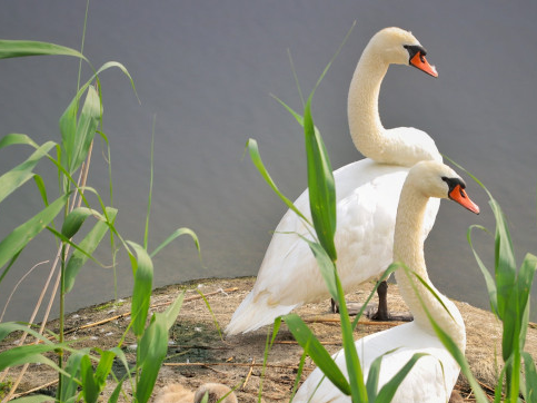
Input: real length of the green leaf at pixel (320,186), in m?
Output: 0.32 m
